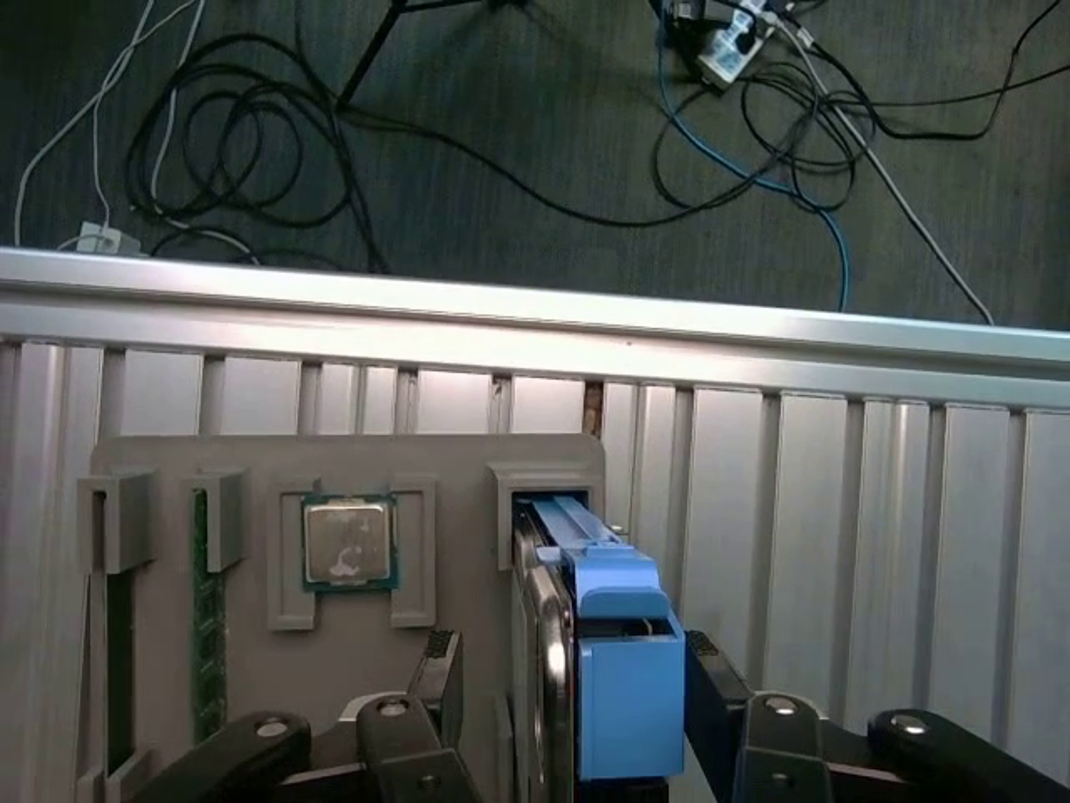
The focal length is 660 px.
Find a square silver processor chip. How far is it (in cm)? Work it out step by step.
Pixel: (346, 527)
Edges: (347, 497), (347, 586)
Size in pixels = 586 - 497 = 89 px
Real size ≈ 3.5 cm
Depth = focal length × real size / size in pixels = 660 × 3.5 / 89 = 26.0 cm
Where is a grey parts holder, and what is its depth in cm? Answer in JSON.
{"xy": [306, 651], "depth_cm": 26.8}
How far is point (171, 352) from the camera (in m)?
0.27
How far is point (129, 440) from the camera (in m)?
0.26
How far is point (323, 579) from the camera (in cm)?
25.8
